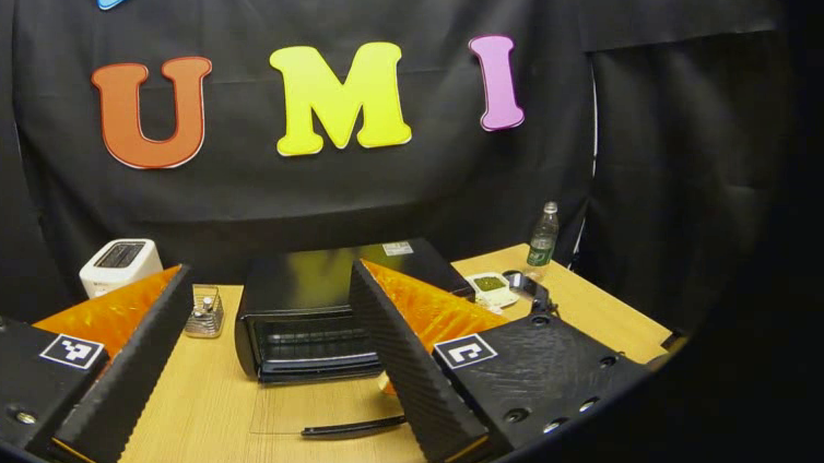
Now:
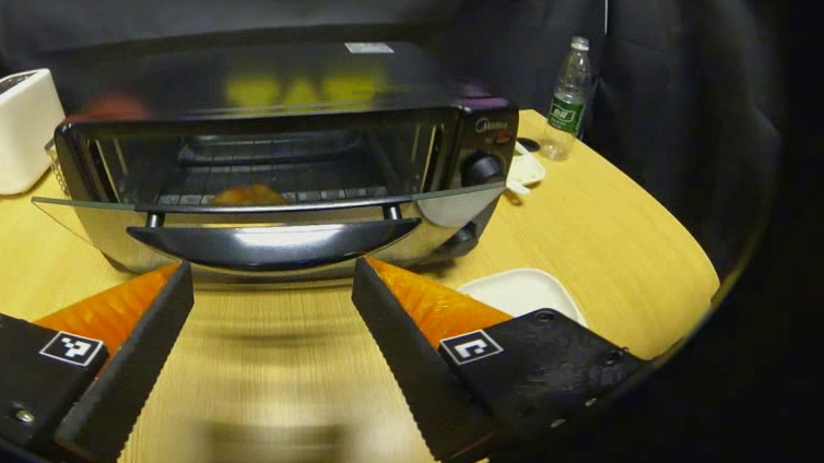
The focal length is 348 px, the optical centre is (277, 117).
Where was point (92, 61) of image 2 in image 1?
[183, 234]
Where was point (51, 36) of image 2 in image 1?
[147, 210]
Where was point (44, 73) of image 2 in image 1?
[150, 244]
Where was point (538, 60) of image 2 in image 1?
[532, 201]
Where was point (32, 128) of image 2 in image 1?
hidden
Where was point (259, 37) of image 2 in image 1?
[316, 219]
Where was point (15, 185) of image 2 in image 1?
hidden
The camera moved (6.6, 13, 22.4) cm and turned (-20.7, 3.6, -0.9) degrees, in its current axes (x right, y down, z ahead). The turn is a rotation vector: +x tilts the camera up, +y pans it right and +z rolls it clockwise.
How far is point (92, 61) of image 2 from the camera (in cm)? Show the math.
Match in image 1: (183, 234)
Lens distortion: too large to triangulate
Estimated depth ≈ 55.2 cm
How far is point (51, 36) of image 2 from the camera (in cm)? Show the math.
Match in image 1: (147, 210)
Lens distortion: too large to triangulate
Estimated depth ≈ 52.7 cm
